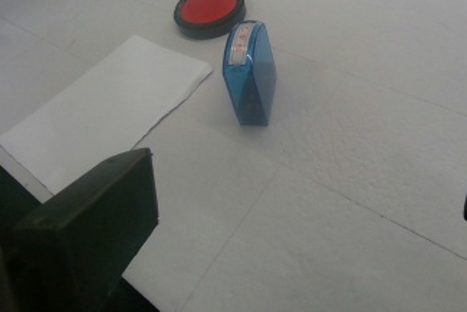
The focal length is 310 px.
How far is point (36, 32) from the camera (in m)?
0.334
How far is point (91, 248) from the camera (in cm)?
6.1
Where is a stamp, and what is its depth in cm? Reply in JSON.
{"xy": [252, 75], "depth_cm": 18.7}
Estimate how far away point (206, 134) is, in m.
0.229
